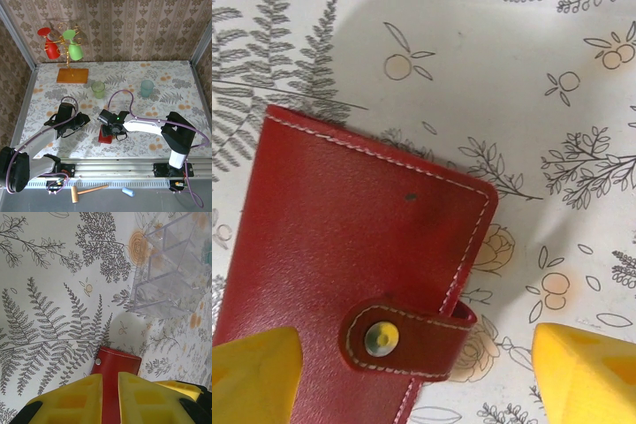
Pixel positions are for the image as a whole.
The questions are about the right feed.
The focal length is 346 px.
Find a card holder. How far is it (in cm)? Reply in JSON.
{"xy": [349, 256], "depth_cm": 10.1}
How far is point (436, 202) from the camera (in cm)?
9.8
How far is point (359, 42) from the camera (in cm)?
10.9
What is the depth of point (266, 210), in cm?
10.3
